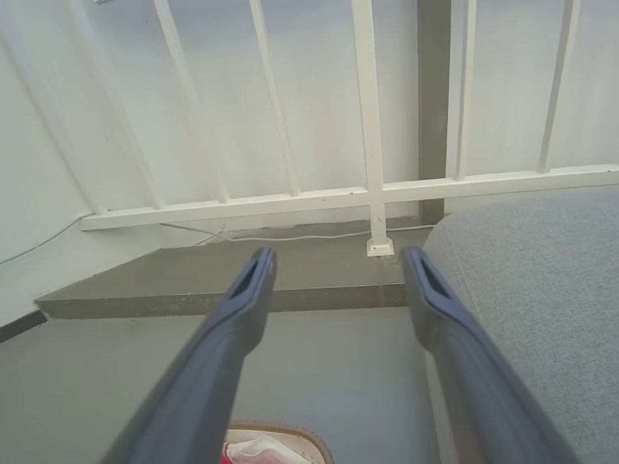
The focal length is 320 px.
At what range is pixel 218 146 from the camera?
102.4 centimetres

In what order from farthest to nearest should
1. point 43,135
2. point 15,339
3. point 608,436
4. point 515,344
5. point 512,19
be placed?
1. point 15,339
2. point 43,135
3. point 512,19
4. point 515,344
5. point 608,436

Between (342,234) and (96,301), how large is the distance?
28.53 inches

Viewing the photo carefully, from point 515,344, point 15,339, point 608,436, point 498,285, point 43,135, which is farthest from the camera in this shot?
point 15,339

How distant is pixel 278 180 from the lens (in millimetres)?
1053

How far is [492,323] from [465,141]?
1.675 feet

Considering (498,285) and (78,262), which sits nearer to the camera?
(498,285)

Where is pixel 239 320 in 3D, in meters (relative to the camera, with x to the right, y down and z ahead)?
(-0.018, 0.022, 0.081)

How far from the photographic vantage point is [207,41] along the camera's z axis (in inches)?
34.51

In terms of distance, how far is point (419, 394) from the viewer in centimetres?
56.6

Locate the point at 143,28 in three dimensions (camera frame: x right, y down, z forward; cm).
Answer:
(-45.1, -55.5, 86.1)

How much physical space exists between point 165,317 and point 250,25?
82.2cm

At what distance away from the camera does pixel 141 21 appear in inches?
33.59

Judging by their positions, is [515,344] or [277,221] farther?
[277,221]

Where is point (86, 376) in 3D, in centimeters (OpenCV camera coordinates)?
(-52.5, 34.2, 75.6)

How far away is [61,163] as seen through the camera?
85.7cm

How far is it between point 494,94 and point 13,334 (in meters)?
1.522

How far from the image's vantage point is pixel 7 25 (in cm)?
69.2

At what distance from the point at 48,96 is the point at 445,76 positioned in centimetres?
98.9

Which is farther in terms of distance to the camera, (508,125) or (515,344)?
(508,125)

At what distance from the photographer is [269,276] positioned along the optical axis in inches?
3.97

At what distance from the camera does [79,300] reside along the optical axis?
91.2cm

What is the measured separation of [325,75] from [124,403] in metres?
0.930
